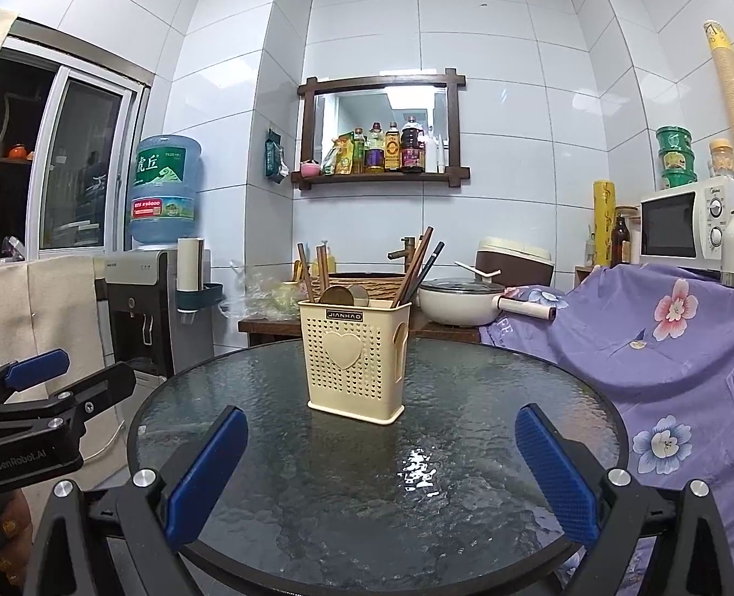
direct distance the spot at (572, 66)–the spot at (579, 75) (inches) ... 2.4
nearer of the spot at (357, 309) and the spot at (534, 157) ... spot at (357, 309)
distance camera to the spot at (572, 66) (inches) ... 44.4
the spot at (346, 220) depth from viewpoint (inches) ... 57.8
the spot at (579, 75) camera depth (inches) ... 44.5
